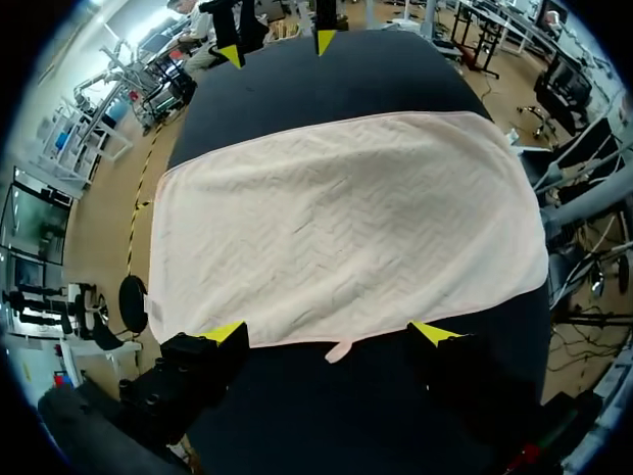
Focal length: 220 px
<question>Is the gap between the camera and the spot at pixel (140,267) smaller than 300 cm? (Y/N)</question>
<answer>Y</answer>
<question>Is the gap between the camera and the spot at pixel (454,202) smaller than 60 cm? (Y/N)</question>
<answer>Y</answer>
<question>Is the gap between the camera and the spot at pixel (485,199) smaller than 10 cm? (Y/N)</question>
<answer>N</answer>
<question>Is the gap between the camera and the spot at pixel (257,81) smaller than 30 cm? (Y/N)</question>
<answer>N</answer>
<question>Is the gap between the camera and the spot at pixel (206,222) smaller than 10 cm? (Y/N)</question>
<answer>N</answer>
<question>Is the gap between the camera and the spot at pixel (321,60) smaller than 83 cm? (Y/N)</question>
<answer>Y</answer>
